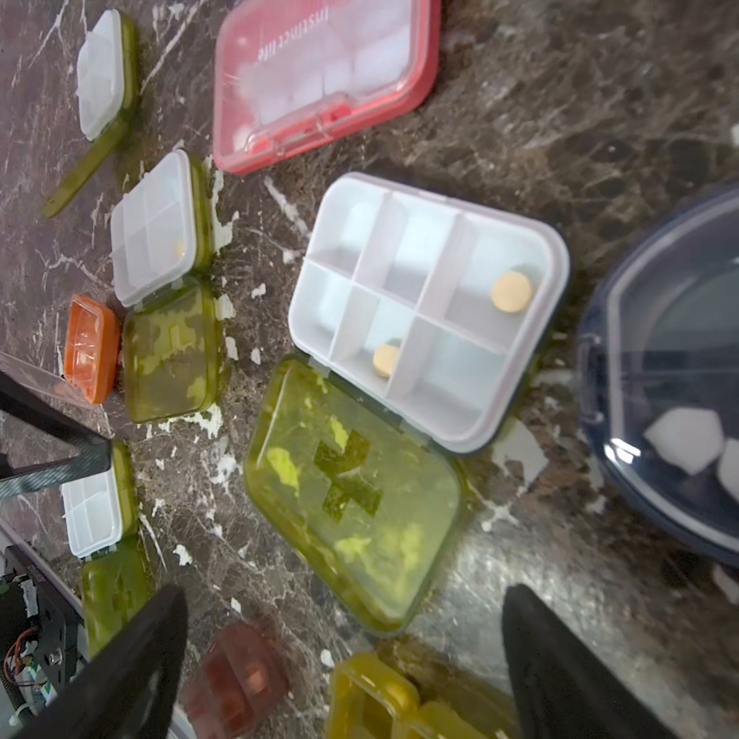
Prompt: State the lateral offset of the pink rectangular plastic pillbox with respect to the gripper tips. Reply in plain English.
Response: It's 0.009 m to the left.

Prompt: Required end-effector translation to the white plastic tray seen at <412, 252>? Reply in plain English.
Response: It's 0.023 m to the right, 0.059 m up and 0.078 m forward.

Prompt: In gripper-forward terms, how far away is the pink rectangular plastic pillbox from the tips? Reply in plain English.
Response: Still 0.145 m.

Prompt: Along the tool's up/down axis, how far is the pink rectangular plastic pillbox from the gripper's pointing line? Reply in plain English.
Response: 0.116 m up in the wrist view.

